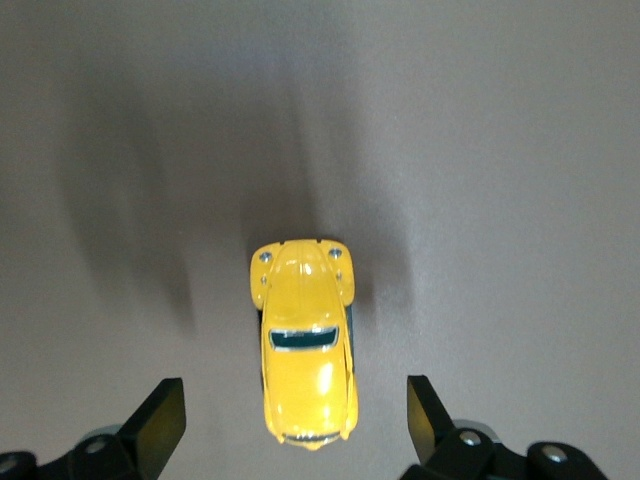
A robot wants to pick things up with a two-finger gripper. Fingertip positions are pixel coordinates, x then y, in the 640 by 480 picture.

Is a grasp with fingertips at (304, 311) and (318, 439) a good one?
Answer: No

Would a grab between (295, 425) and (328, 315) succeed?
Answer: No

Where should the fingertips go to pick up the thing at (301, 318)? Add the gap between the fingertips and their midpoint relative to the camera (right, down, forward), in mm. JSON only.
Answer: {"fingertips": [[243, 333], [370, 326]], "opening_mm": 59, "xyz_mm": [-7, 41, 180]}

